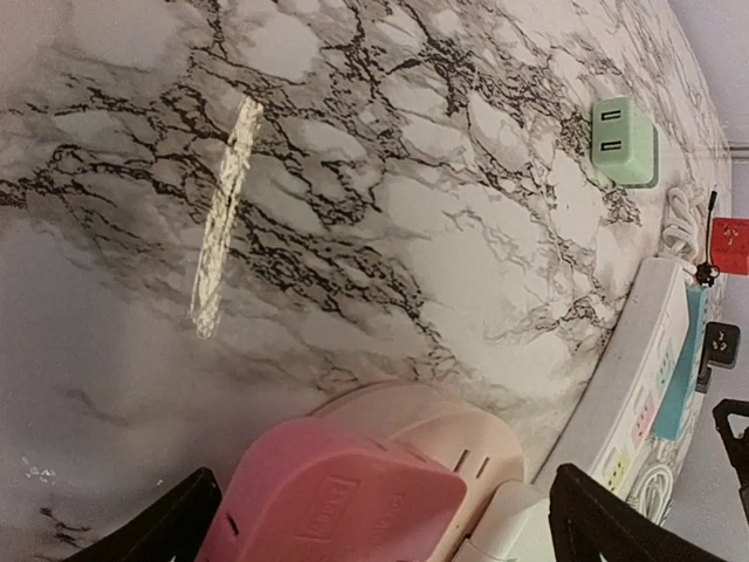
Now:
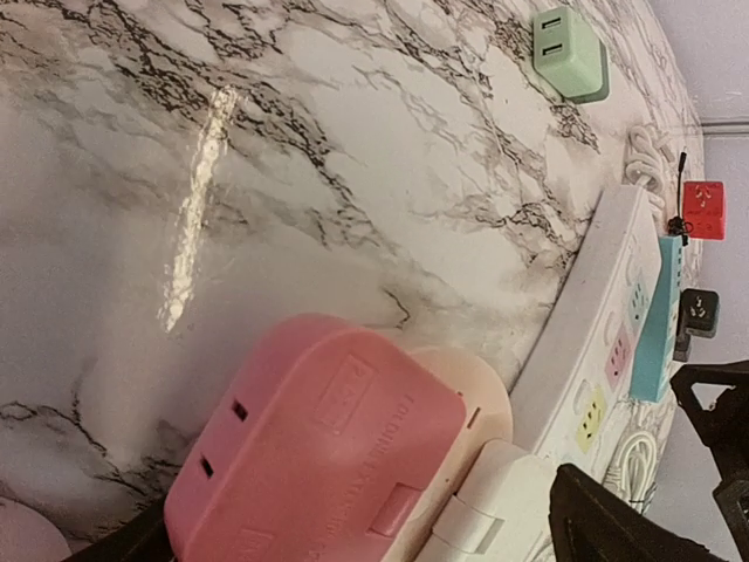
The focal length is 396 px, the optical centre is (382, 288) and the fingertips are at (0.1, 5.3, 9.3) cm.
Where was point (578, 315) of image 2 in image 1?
[613, 390]
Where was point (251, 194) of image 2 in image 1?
[359, 355]
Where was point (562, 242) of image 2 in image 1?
[603, 324]
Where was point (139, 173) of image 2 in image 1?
[262, 353]
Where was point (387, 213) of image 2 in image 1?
[467, 345]
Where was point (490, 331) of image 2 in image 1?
[539, 417]
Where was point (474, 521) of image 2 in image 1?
out of view
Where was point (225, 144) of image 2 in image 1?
[336, 315]
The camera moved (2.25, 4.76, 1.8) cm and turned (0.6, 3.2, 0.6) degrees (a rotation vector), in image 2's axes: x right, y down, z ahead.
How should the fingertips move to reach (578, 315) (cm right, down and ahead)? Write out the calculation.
In image 1: (613, 390)
Lens distortion: too large to triangulate
Depth ≈ 18.4 cm
Right of the camera ≈ 10.0 cm
Down from the camera ≈ 1.4 cm
From the fingertips = (right, down, depth) − fingertips = (10.0, 1.4, 18.4) − (0.1, 5.3, 9.3) = (9.9, -3.9, 9.1) cm
Between the fingers? no
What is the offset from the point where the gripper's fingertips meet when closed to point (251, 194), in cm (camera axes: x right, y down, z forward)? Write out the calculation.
In image 1: (359, 355)
Lens distortion: small
With the camera's turn undone = (359, 355) rotated by (-0.6, -3.2, -0.6) degrees = (337, 360)
Shift in y = 360 − 194 = 166 px
Pixels from centre = 360 − 288 = 72 px
Depth = (focal length × move down − pixels from centre × move ahead) ÷ shift = (396 × 4.76 − 72 × 1.8) ÷ 166 = (1884.96 − 129.6) ÷ 166 = 1755.36 ÷ 166 = 10.6 cm
Right of the camera ≈ -3.7 cm
Down from the camera ≈ -2.6 cm
From the fingertips = (right, down, depth) − fingertips = (-3.7, -2.6, 10.6) − (0.1, 5.3, 9.3) = (-3.8, -7.9, 1.3) cm
Between the fingers? no
